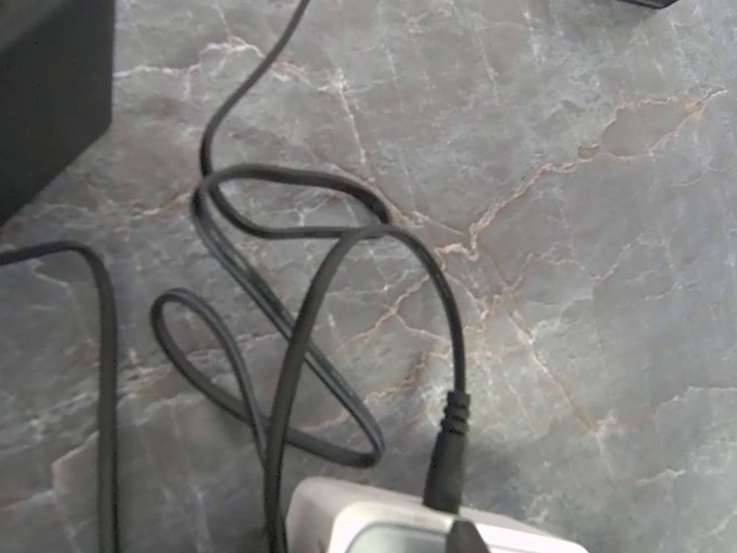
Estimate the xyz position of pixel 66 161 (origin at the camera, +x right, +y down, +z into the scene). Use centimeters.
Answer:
(-5.6, -2.0, 9.2)

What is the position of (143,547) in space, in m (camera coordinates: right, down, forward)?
(-0.042, 0.047, 0.094)

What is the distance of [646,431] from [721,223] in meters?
0.086

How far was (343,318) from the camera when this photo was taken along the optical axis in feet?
0.389

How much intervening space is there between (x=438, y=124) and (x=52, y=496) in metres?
0.117

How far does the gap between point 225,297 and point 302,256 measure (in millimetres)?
20

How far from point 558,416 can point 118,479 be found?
0.374 feet

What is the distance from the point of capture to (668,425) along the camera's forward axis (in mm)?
169

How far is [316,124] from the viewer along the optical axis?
12.1cm

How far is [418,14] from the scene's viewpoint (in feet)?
0.458

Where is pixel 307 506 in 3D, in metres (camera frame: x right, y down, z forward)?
(-0.012, 0.040, 0.095)

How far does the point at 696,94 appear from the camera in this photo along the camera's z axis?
0.200 meters

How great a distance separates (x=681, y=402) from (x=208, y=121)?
0.554ft

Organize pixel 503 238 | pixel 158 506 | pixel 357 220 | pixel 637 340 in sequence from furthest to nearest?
pixel 637 340 > pixel 503 238 > pixel 357 220 > pixel 158 506

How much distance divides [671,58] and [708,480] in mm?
142

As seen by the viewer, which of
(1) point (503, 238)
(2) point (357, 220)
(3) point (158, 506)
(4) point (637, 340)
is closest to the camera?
(3) point (158, 506)

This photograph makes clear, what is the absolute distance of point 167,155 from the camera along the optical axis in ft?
0.340

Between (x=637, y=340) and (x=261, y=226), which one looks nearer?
(x=261, y=226)

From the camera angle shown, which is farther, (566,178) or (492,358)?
(566,178)

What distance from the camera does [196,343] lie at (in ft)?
0.336

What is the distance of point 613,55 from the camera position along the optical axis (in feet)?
0.586

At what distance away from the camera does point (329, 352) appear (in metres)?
0.116

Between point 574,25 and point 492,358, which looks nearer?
point 492,358
